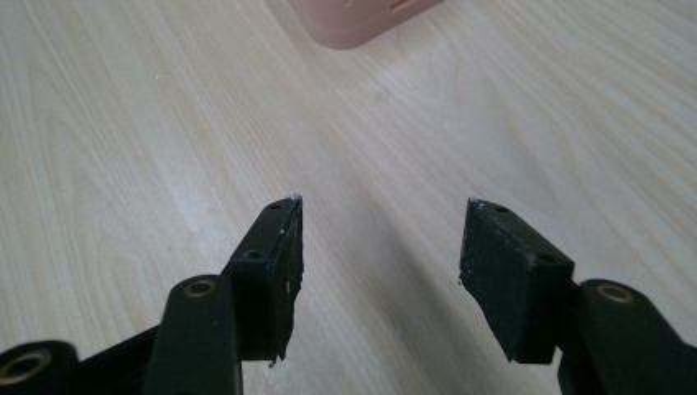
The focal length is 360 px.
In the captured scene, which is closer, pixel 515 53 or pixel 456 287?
pixel 456 287

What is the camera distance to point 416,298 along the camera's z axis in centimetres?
14.3

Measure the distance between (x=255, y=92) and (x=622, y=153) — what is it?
0.552ft

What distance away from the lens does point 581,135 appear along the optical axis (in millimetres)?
153

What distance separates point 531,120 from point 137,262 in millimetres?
189

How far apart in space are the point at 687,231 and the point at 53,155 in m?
0.291

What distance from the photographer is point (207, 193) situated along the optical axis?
16.7 centimetres

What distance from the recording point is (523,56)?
16.7cm

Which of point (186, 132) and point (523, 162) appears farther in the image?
point (186, 132)

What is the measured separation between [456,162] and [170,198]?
5.25 inches

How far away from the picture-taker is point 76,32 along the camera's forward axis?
208 mm

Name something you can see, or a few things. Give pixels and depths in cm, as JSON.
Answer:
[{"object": "dish", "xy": [354, 20], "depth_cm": 16.7}]

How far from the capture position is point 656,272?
5.32 inches

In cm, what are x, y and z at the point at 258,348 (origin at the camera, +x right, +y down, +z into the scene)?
(-1.9, 3.1, 7.4)

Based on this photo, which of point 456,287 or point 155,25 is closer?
point 456,287

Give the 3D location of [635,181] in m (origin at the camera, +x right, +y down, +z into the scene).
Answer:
(0.118, -0.006, 0.145)

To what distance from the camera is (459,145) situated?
0.521 feet

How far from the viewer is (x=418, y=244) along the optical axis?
0.488ft
